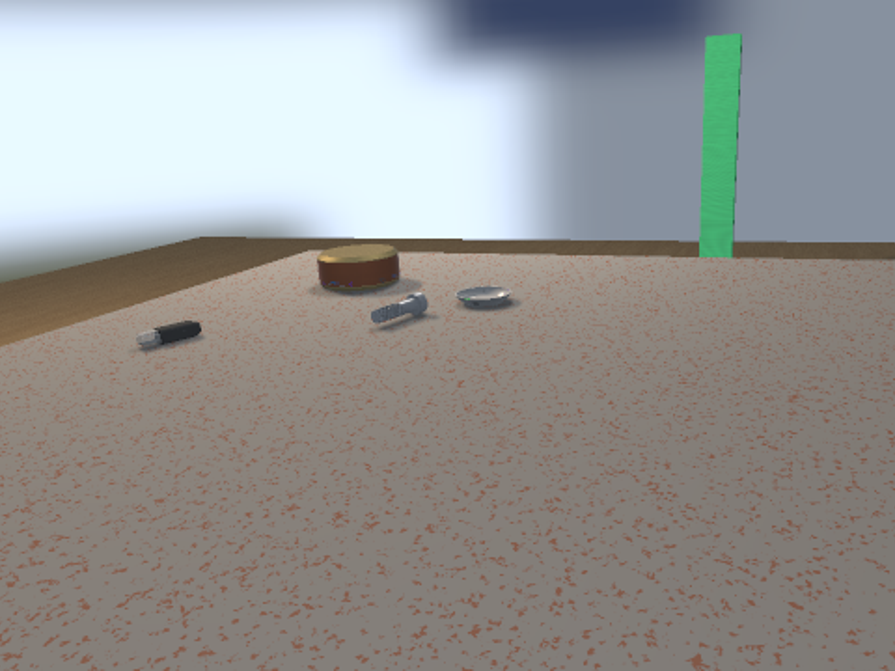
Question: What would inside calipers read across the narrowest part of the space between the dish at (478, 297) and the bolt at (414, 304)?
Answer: 3.2 cm

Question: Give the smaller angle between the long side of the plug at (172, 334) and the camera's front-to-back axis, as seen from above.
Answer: 48 deg

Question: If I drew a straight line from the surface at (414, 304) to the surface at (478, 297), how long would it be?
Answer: 7.5 cm

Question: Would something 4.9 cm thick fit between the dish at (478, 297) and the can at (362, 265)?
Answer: yes

